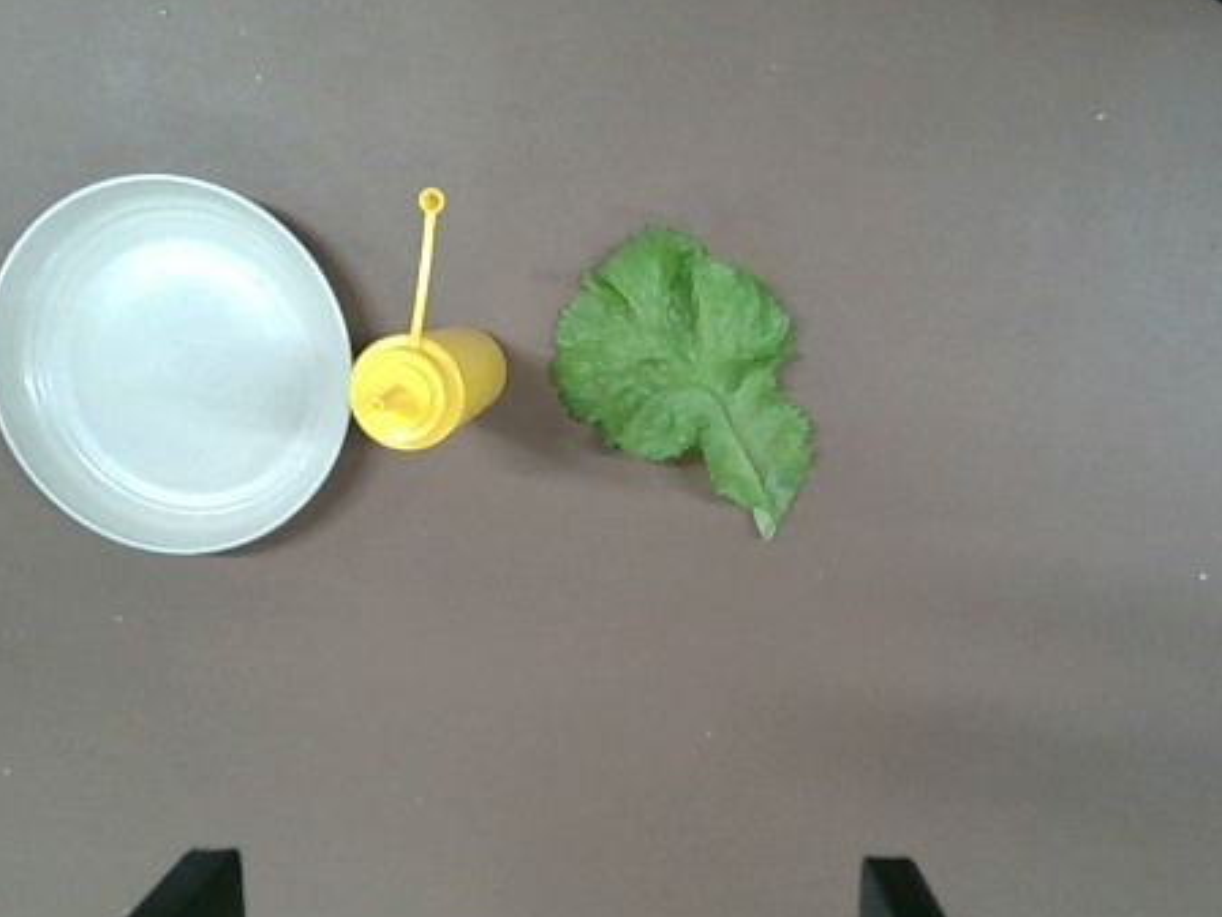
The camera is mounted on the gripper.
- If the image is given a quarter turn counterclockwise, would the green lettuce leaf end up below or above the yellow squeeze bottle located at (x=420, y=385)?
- Above
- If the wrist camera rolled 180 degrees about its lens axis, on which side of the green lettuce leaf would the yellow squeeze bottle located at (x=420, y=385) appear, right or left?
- Right
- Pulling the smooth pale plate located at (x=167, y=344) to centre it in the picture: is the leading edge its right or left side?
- Right
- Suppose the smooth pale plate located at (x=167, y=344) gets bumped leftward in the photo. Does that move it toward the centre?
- No
